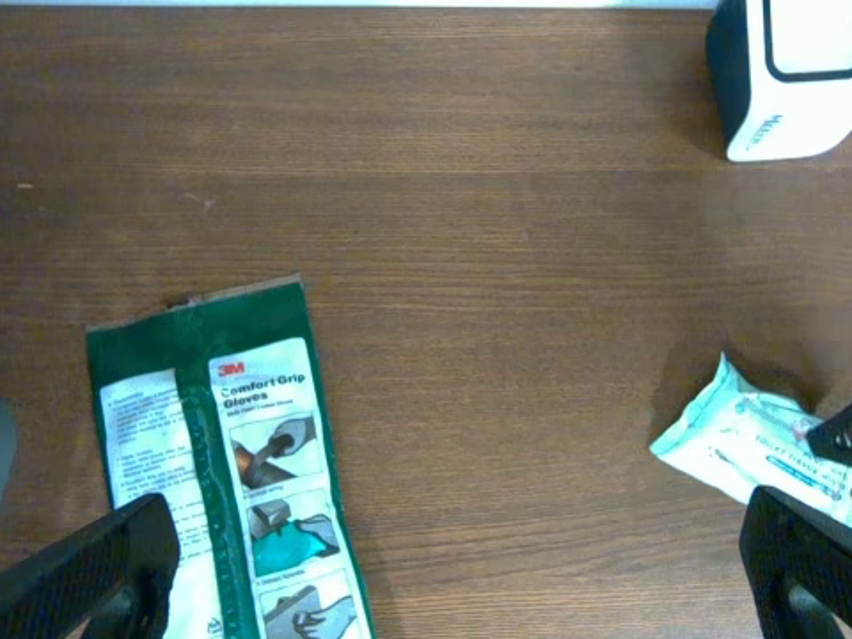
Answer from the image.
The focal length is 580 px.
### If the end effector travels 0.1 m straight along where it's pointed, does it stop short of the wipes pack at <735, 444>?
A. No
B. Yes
B.

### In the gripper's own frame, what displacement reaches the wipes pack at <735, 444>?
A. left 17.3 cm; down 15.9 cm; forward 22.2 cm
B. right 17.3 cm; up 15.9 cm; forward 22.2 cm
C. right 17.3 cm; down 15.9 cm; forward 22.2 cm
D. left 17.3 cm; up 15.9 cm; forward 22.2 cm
C.

